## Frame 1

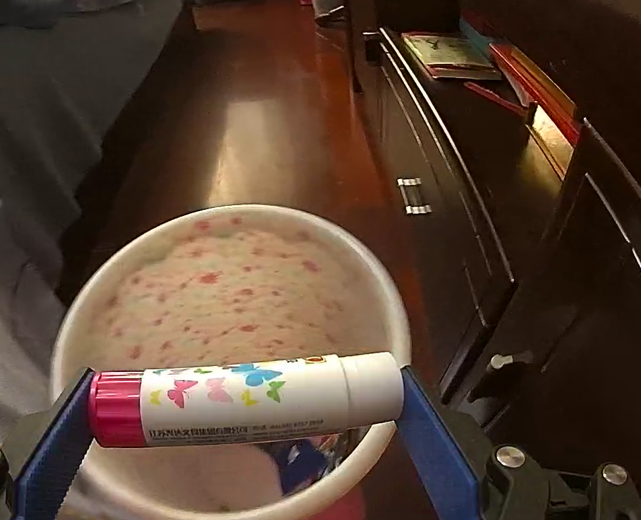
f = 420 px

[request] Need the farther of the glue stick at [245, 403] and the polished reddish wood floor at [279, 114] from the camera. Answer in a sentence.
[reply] Of the pair the glue stick at [245, 403] and the polished reddish wood floor at [279, 114], the one farther out is the polished reddish wood floor.
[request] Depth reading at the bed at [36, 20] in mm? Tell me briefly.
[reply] The bed at [36, 20] sits 564 mm from the camera.
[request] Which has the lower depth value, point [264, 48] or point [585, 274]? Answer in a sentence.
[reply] The nearer to the camera, of point [264, 48] and point [585, 274], is point [585, 274].
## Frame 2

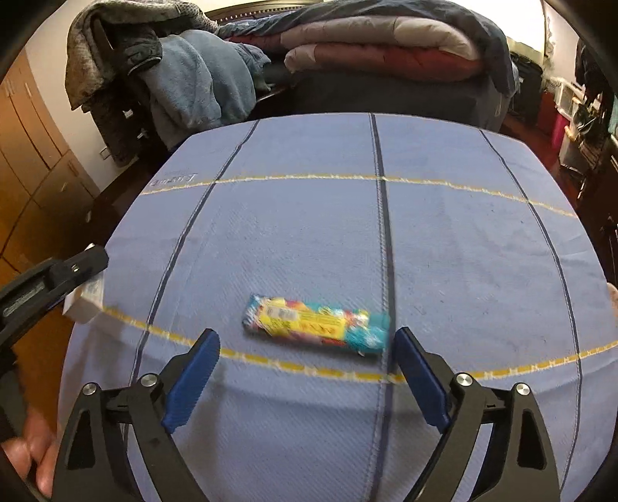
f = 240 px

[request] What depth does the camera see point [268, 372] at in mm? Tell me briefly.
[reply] The distance from the camera to point [268, 372] is 120 mm.
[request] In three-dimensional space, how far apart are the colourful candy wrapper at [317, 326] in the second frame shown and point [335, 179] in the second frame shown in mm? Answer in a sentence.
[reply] The straight-line distance between the colourful candy wrapper at [317, 326] in the second frame shown and point [335, 179] in the second frame shown is 134 mm.
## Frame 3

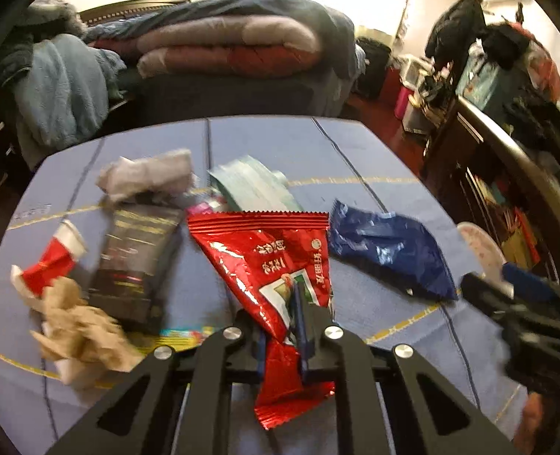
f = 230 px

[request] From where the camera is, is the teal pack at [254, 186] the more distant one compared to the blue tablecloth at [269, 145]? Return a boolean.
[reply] false
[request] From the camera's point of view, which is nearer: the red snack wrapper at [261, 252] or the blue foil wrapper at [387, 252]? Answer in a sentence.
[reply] Between the red snack wrapper at [261, 252] and the blue foil wrapper at [387, 252], the one more in the foreground is the red snack wrapper.
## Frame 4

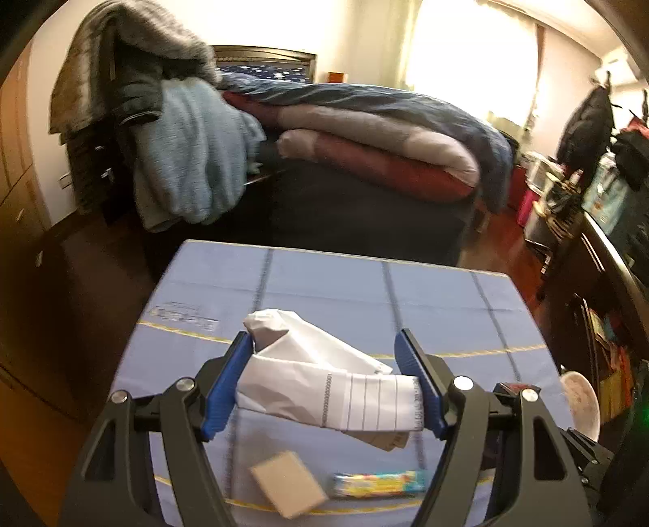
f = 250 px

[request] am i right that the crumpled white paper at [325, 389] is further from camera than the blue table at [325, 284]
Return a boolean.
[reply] false
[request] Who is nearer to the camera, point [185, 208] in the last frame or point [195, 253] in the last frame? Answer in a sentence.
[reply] Of point [185, 208] in the last frame and point [195, 253] in the last frame, the shallower in depth is point [195, 253] in the last frame.
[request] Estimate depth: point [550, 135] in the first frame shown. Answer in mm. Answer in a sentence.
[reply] From the lens, point [550, 135] in the first frame shown is about 433 mm away.
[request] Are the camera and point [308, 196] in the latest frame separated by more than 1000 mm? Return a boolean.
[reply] false
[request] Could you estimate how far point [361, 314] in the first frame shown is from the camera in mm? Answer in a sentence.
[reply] The image puts point [361, 314] in the first frame shown at a depth of 290 mm.
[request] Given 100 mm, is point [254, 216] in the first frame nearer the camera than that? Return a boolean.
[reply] false
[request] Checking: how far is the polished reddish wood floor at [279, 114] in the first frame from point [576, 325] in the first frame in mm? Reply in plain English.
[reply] Straight-line distance, the polished reddish wood floor at [279, 114] in the first frame to point [576, 325] in the first frame: 1143 mm.
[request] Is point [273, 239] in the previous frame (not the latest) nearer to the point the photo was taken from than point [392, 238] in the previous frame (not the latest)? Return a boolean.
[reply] true
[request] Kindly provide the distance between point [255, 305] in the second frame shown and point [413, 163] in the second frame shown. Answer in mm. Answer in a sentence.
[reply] The estimated distance from point [413, 163] in the second frame shown to point [255, 305] in the second frame shown is 192 mm.
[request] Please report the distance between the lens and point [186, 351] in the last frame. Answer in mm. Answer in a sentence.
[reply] As far as I can tell, point [186, 351] in the last frame is 218 mm from the camera.
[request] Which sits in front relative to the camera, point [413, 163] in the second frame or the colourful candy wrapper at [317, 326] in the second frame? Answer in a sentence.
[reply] Weighing point [413, 163] in the second frame against the colourful candy wrapper at [317, 326] in the second frame for camera distance, the nearer is the colourful candy wrapper at [317, 326] in the second frame.
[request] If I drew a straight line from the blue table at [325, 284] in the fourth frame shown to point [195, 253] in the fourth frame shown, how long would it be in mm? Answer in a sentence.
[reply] Point [195, 253] in the fourth frame shown lies at a distance from the blue table at [325, 284] in the fourth frame shown of about 191 mm.
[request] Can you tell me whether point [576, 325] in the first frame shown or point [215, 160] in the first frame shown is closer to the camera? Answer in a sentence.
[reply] Comparing how far point [576, 325] in the first frame shown and point [215, 160] in the first frame shown are from the camera, the nearer is point [576, 325] in the first frame shown.
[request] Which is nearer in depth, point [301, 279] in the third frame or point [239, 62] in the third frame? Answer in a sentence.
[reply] Comparing point [301, 279] in the third frame with point [239, 62] in the third frame, the nearer to the camera is point [301, 279] in the third frame.
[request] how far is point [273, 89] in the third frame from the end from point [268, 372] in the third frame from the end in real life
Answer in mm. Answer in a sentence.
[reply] Point [273, 89] in the third frame from the end lies at a distance from point [268, 372] in the third frame from the end of about 802 mm.
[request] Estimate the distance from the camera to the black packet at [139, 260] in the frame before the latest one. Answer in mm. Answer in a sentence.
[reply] Along the camera's viewing axis, the black packet at [139, 260] in the frame before the latest one is 117 mm out.
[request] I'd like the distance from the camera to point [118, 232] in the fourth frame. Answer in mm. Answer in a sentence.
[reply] The z-distance from the camera to point [118, 232] in the fourth frame is 1139 mm.
